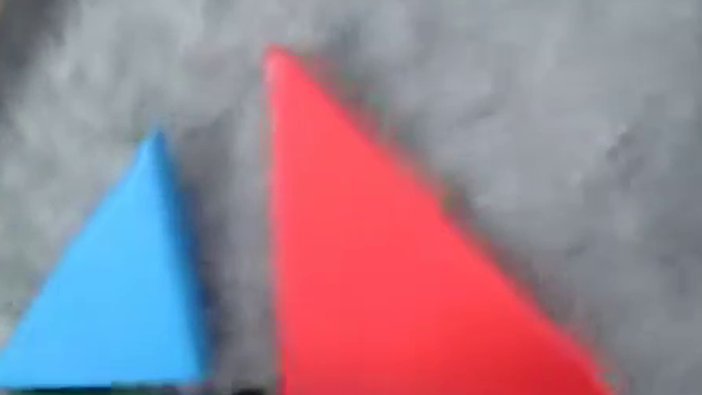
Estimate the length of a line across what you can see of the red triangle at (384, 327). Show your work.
Actual span ≈ 3.7 cm
Endpoints: (278, 333), (550, 319)
Span in pixels = √((550 − 278)² + (333 − 319)²) = 272 px
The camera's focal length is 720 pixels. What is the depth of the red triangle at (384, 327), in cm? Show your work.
Depth = focal length × actual span ÷ span in pixels = 720 × 3.7 ÷ 272 = 9.8 cm
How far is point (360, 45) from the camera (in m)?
0.09
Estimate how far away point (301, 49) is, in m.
0.09
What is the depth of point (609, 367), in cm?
11.2
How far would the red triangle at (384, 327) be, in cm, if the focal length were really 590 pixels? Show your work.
Depth = focal length × actual span ÷ span in pixels = 590 × 3.7 ÷ 272 = 8.0 cm
